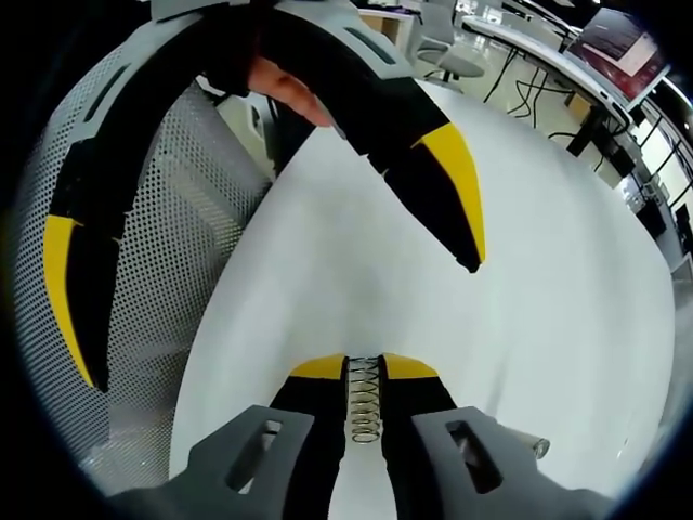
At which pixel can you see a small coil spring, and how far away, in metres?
[364,399], 0.109 metres

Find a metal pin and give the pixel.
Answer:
(530, 442)

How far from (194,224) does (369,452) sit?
177 mm

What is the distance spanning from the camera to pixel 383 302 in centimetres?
13.3

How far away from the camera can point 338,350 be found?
0.12 m

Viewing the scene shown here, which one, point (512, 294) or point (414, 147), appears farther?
point (512, 294)

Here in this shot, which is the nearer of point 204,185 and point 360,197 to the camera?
point 204,185

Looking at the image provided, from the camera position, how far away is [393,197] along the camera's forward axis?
165 millimetres

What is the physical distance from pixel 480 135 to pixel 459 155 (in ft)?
0.71

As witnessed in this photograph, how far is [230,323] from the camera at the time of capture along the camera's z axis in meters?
0.12

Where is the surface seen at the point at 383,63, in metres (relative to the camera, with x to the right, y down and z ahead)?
(0.009, -0.064, 0.057)

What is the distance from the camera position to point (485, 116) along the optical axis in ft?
0.79

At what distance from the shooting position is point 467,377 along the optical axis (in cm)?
11.4

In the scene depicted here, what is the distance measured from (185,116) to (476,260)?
16.8 cm

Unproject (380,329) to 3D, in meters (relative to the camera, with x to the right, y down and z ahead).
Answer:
(0.014, 0.043, 0.126)

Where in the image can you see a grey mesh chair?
(162, 249)

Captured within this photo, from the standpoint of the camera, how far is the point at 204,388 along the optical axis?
10.2 centimetres

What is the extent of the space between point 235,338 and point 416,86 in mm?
153

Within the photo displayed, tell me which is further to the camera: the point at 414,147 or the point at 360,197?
the point at 360,197

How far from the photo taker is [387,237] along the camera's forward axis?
0.15 m
